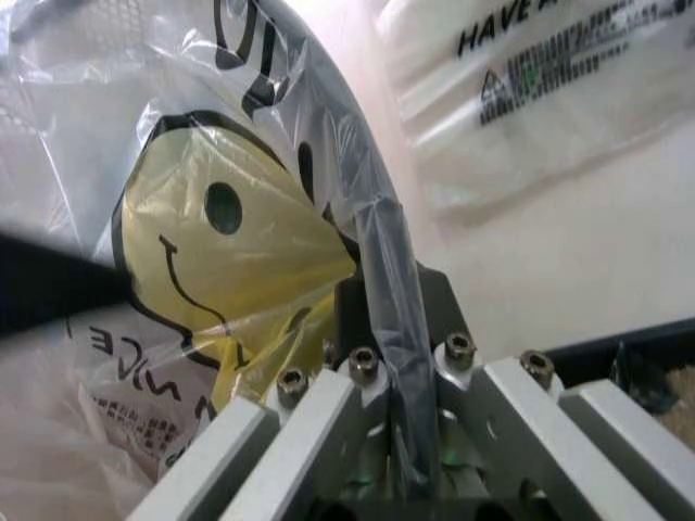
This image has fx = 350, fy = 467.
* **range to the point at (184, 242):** 5.4 inches
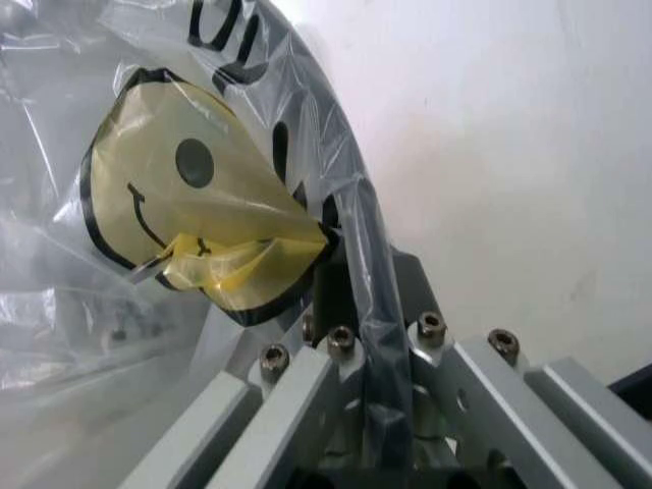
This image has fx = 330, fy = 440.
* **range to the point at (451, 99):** 13.6 inches
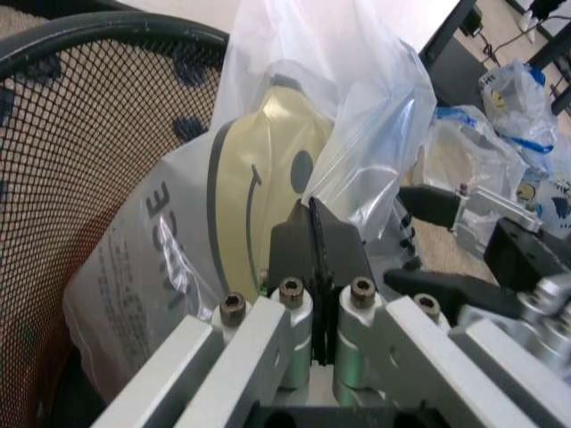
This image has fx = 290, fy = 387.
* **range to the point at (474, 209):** 8.9 inches
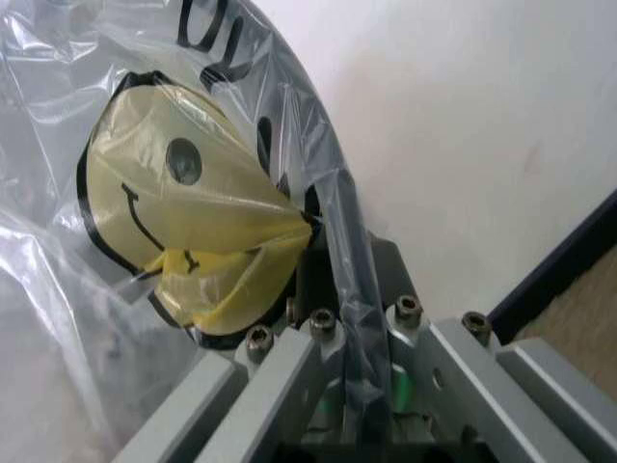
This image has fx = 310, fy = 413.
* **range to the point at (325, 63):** 13.4 inches
